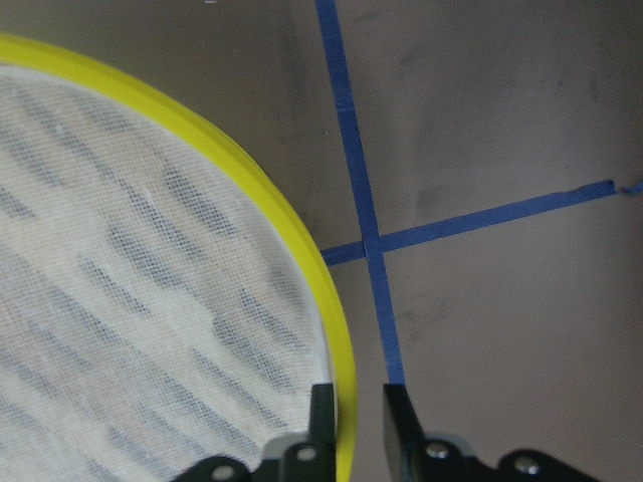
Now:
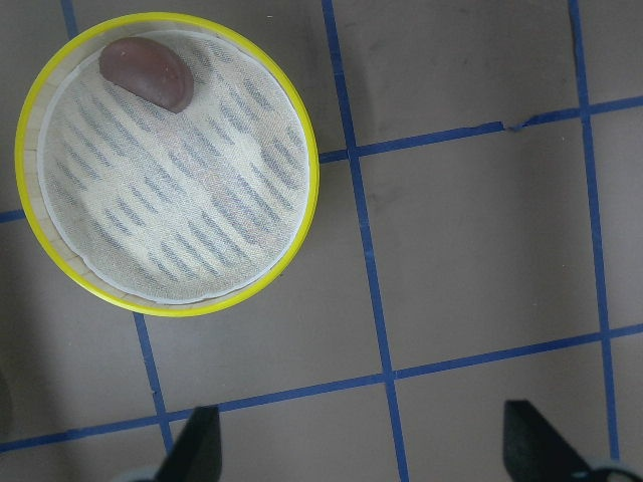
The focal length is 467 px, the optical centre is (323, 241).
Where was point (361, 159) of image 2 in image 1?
[387, 255]
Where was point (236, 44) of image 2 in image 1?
[133, 103]
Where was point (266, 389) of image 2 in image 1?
out of view
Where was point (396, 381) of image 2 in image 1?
out of view
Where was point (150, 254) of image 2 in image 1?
out of view
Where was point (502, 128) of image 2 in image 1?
[614, 190]
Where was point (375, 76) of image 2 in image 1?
[410, 113]
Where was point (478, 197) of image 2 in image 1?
[572, 301]
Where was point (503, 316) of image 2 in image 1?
[597, 466]
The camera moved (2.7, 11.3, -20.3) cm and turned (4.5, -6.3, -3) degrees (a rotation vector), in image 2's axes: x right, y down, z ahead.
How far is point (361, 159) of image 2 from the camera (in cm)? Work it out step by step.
Match in image 1: (387, 255)
Lens distortion: small
Without the rotation = (387, 255) rotated by (-4.5, 6.3, 3) degrees = (439, 297)
Shift in y = 297 − 159 = 138 px
Pixels from centre = 297 − 241 = 56 px
Depth = (focal length × move down − pixels from centre × move ahead) / shift = (467 × 11.3 − 56 × (-20.3)) / 138 = (5277.1 − (-1136.8)) / 138 = 6413.9 / 138 = 46.5 cm
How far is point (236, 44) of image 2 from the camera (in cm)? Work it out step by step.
Match in image 1: (133, 103)
Lens distortion: small
Without the rotation = (133, 103) rotated by (-4.5, 6.3, 3) degrees = (200, 138)
Shift in y = 138 − 44 = 94 px
Pixels from centre = 138 − 241 = -103 px
Depth = (focal length × move down − pixels from centre × move ahead) / shift = (467 × 11.3 − (-103) × (-20.3)) / 94 = (5277.1 − 2090.9) / 94 = 3186.2 / 94 = 33.9 cm
